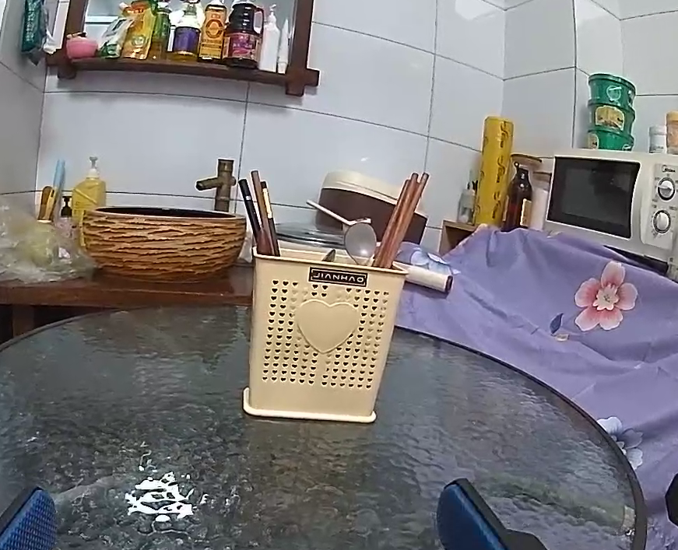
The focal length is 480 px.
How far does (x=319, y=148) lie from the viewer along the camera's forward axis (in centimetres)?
142.6

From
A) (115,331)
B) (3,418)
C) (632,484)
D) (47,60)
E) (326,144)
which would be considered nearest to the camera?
(3,418)

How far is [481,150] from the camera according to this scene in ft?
5.28

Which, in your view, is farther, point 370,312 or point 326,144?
point 326,144

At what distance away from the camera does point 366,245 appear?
1.626 feet

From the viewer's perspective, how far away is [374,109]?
1.46m

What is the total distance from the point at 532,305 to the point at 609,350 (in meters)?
0.24

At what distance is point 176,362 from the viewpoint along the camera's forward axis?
0.55 meters

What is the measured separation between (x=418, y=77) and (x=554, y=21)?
53.3 centimetres

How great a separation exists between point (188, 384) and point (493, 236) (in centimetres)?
106.1

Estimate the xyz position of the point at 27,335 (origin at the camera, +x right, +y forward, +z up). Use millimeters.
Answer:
(-422, 548, -72)

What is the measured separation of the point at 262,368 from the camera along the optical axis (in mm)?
437

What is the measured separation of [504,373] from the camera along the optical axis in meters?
0.71

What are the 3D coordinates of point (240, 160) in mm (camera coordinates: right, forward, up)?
(-275, 1354, 340)

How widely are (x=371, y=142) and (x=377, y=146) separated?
0.85 inches

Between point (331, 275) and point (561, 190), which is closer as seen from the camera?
point (331, 275)

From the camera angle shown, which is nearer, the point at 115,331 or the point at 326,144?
the point at 115,331

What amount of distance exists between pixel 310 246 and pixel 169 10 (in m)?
0.82

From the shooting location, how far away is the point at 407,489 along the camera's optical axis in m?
0.35

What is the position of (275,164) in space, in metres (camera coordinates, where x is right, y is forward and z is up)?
(-0.178, 1.391, 0.331)

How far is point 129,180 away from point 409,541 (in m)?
1.25

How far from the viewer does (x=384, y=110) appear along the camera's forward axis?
147.2cm

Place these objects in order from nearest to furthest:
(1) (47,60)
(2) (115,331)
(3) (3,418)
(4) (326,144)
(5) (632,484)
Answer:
(3) (3,418) < (5) (632,484) < (2) (115,331) < (1) (47,60) < (4) (326,144)
